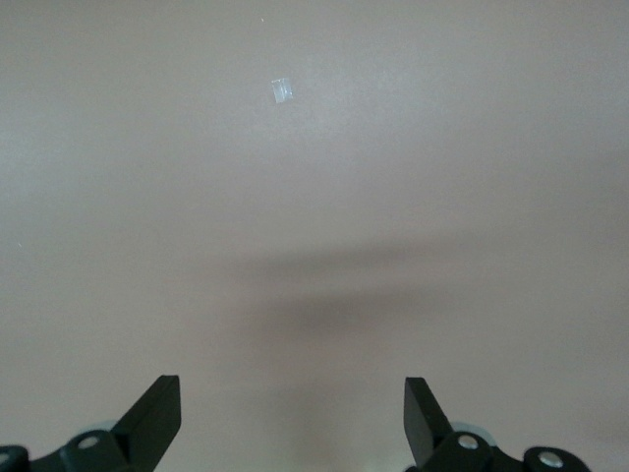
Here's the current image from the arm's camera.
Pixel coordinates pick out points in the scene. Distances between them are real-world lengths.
The distance of the spot at (371, 153) from the spot at (79, 453) is about 48.8 centimeters.
The spot at (79, 453) lies at roughly 9.9 centimeters from the camera.
The z-distance from the camera to the spot at (115, 209) is 57.2 centimeters.
